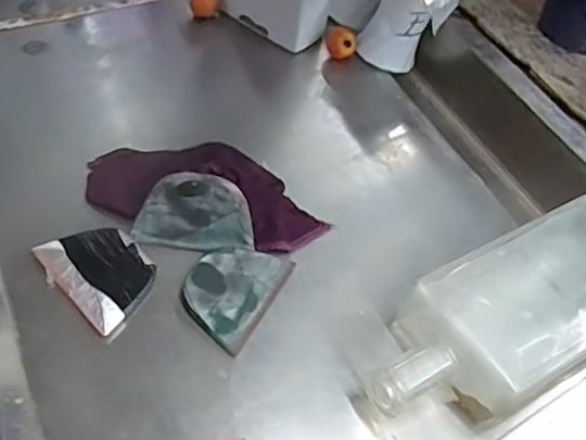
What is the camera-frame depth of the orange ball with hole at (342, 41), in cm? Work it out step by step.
Edge pixels: (340, 26), (340, 60)
Physical span parallel to the image plane ≈ 3.3 cm
Apparent span = 60 − 26 = 34 px
Focal length ≈ 640 px
Depth = focal length × physical span ÷ apparent span = 640 × 3.3 ÷ 34 = 62.1 cm
